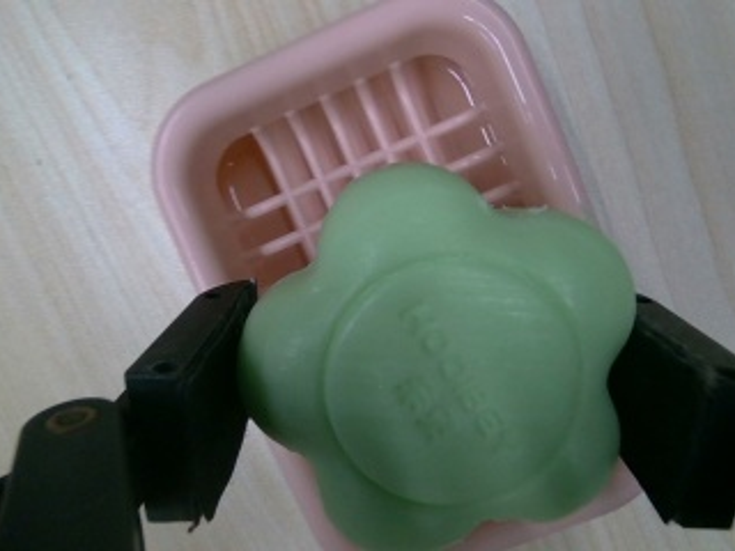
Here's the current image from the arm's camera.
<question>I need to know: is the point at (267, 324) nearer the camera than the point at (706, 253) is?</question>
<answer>Yes</answer>
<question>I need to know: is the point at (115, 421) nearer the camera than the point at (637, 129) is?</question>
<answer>Yes</answer>
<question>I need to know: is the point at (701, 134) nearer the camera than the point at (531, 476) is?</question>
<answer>No</answer>
